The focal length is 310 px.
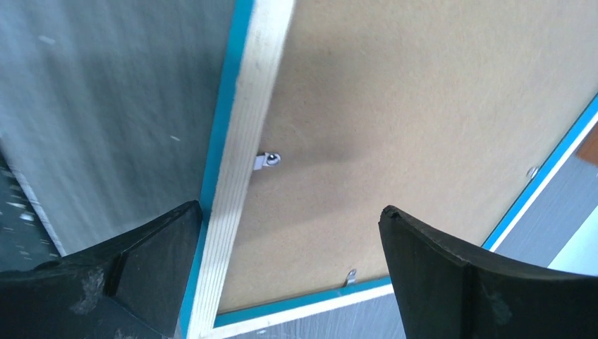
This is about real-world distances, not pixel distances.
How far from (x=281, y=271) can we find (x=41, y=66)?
0.578 ft

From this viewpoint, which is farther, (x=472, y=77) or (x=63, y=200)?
(x=472, y=77)

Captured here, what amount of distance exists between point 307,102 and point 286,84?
0.050 feet

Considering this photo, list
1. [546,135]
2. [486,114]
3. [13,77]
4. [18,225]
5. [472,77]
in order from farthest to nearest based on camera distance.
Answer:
[546,135] → [486,114] → [472,77] → [18,225] → [13,77]

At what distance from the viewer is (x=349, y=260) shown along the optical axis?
255mm

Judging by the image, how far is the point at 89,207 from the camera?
13.2 centimetres

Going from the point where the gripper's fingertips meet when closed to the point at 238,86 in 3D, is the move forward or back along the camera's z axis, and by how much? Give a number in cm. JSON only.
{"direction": "back", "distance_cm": 2.4}

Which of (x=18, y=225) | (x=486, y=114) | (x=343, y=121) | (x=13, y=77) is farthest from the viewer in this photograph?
(x=486, y=114)

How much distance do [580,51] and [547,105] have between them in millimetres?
43

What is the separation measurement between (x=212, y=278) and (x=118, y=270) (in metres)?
0.108

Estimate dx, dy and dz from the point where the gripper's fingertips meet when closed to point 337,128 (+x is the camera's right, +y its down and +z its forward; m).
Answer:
(0.026, -0.043, 0.017)

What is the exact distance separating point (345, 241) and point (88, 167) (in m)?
0.176

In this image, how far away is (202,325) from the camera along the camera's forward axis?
7.97 inches

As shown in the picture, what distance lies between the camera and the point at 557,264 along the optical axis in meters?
0.607

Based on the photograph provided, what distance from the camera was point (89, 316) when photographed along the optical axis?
0.070 m

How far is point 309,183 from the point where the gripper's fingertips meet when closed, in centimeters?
3.6

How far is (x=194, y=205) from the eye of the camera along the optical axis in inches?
5.66

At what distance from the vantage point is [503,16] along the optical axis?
175 mm

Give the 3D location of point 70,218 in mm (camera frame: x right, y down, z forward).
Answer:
(-98, 20, 131)

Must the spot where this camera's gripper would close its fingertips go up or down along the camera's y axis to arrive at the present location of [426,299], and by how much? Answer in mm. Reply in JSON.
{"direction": "down", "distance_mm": 23}

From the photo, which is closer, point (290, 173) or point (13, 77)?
point (13, 77)

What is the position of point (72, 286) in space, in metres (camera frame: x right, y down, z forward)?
(-0.048, 0.024, 0.064)

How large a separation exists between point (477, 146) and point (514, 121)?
39 mm

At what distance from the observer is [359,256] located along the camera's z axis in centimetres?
25.8

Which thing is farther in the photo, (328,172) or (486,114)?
(486,114)

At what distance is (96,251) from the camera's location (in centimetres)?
8.8

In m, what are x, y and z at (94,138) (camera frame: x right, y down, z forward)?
(-0.078, -0.014, 0.118)
